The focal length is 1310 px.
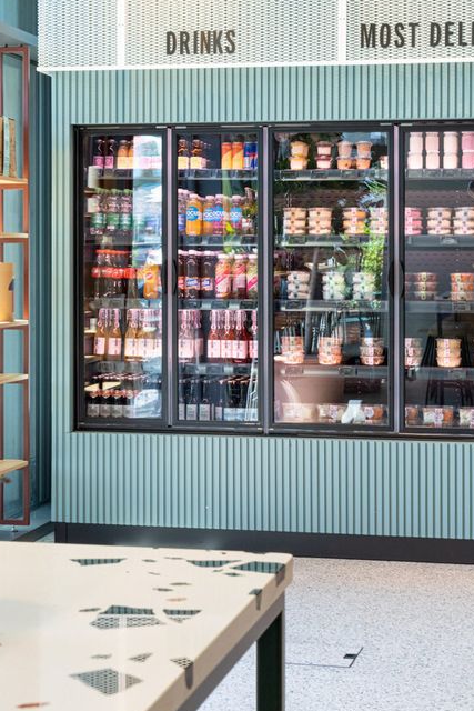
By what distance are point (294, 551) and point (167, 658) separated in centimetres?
498

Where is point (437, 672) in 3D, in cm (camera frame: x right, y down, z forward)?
(75, 118, 500)

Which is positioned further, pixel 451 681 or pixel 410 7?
pixel 410 7

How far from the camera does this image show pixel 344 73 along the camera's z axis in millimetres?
6629

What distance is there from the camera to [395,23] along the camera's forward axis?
613cm

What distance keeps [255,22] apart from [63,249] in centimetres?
164

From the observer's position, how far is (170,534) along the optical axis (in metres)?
6.95

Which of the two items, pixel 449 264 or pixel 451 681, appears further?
pixel 449 264

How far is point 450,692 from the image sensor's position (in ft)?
15.7

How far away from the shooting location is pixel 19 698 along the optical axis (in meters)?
1.73

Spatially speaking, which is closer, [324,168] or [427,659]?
[427,659]

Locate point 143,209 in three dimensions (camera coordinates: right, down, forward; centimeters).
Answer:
(-50, -79, 702)

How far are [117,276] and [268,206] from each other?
3.01ft

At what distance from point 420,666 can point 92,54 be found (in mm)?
3228

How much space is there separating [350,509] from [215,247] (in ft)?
5.08

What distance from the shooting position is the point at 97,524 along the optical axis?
23.0ft

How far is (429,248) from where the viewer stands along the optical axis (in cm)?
686

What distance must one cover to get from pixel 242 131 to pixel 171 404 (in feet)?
4.90

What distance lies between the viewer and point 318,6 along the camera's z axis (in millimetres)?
6177

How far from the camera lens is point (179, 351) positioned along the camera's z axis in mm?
7005

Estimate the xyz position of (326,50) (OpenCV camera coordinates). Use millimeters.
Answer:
(431, -1457, 6181)
